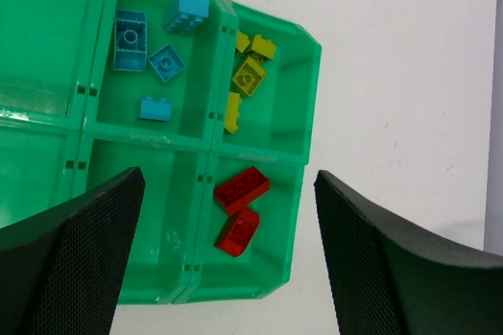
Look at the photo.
Which side edge of the image, left or right, would the green tray at (37, 123) reach if pushed sideways along the longest route out?
right

Which way should a virtual pan shift the view, right or left, so that the blue lego at (165, 60) drifts toward the edge?
right

